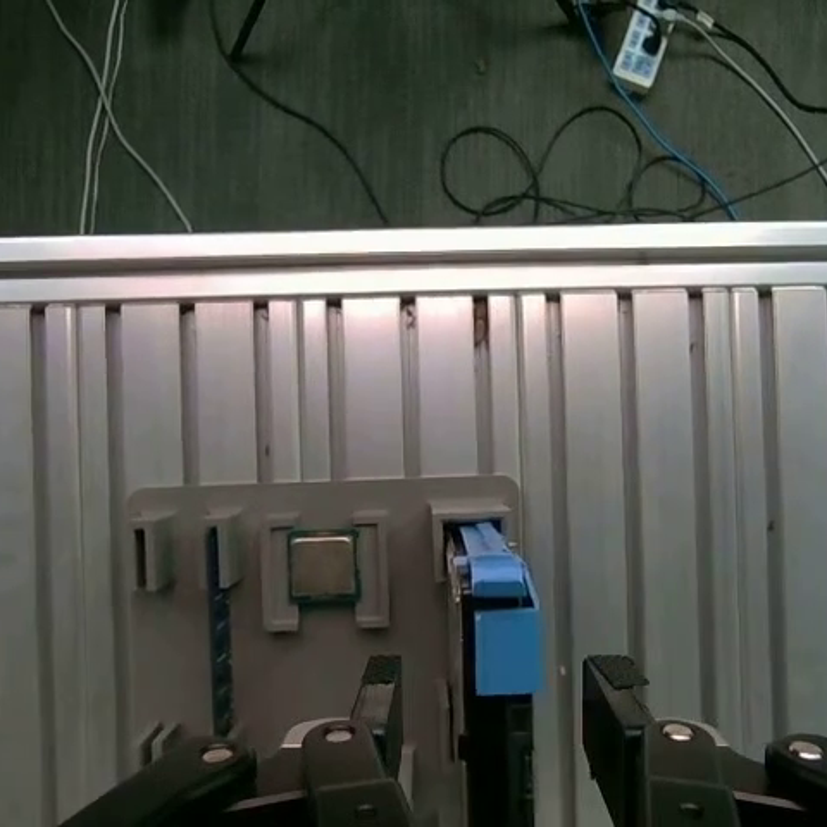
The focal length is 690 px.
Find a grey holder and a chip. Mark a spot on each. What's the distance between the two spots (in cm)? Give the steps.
Grey holder: pixel (407, 509), depth ≈ 36.3 cm
Chip: pixel (323, 564), depth ≈ 34.9 cm
Offset in the image plane ≈ 5.0 cm
Depth offset = 36.3 - 34.9 = 1.4 cm
Straight-line distance = √(offset in the image plane² + depth offset²) = √(5.0² + 1.4²) = 5.2 cm
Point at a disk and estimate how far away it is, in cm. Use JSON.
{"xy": [498, 622], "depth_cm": 21.3}
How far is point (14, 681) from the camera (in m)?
0.363
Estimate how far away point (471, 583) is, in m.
0.216
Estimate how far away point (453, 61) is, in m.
1.225
